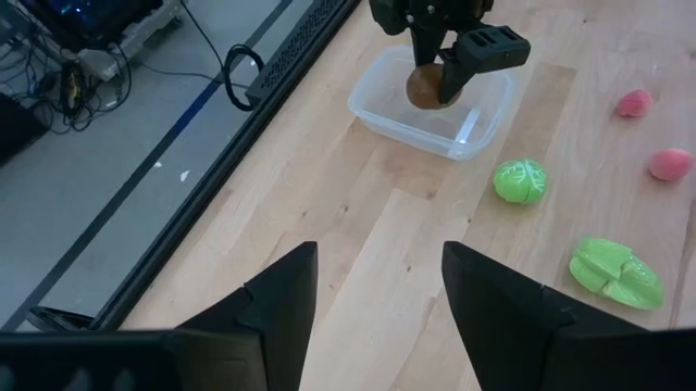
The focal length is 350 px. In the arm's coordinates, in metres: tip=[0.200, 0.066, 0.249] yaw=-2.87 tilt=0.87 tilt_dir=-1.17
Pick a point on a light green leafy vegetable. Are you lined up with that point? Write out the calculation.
Light green leafy vegetable: at (607, 269)
Where the gripper would land if it went straight down: (402, 350)
Error right in the image ≈ 0.177 m
Error up in the image ≈ 0.054 m
Image right, in the arm's axes = (cos(yaw), sin(yaw)) = (cos(-2.87), sin(-2.87)) = (-0.963, -0.268)
Image up, in the arm's axes = (-sin(yaw), cos(yaw)) = (0.268, -0.963)
Move = error right × image right + error up × image up = 0.177 × (-0.963, -0.268) + 0.054 × (0.268, -0.963) = (-0.156, -0.099) m
Target = tip + move = (0.200, 0.066) + (-0.156, -0.099) = (0.044, -0.033) m
Distance to move = √((-0.156)² + (-0.099)²) = 0.185 m
Lined up (within 0.02 m)? 0.185 ≥ 0.02, so no
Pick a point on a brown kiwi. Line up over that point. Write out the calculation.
Brown kiwi: at (424, 83)
Where the gripper would land if it went straight down: (402, 350)
Error right in the image ≈ 0.044 m
Error up in the image ≈ 0.261 m
Image right, in the arm's axes = (cos(yaw), sin(yaw)) = (cos(-2.87), sin(-2.87)) = (-0.963, -0.268)
Image up, in the arm's axes = (-sin(yaw), cos(yaw)) = (0.268, -0.963)
Move = error right × image right + error up × image up = 0.044 × (-0.963, -0.268) + 0.261 × (0.268, -0.963) = (0.028, -0.263) m
Target = tip + move = (0.200, 0.066) + (0.028, -0.263) = (0.228, -0.197) m
Distance to move = √(0.028² + (-0.263)²) = 0.264 m
Lined up already (within 0.02 m)? 0.264 ≥ 0.02, so no
